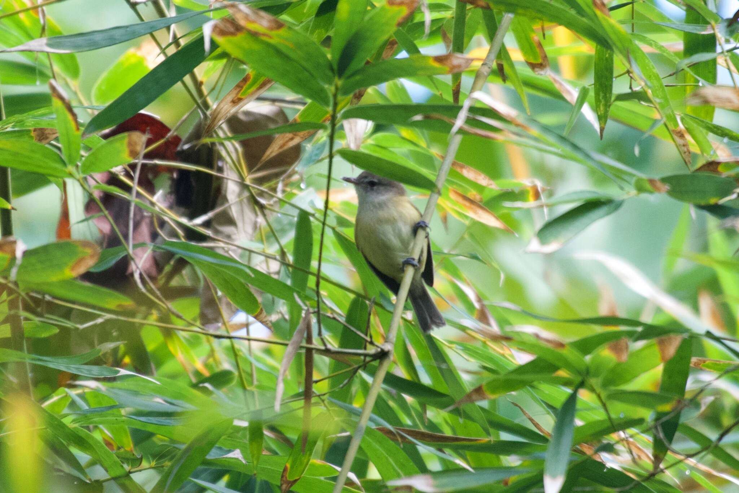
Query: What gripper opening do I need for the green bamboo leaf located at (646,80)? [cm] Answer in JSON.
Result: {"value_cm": 1.3}
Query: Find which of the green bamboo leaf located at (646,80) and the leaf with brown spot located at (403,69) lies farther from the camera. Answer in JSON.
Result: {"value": "green bamboo leaf"}
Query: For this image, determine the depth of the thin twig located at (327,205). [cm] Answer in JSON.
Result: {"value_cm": 57.3}
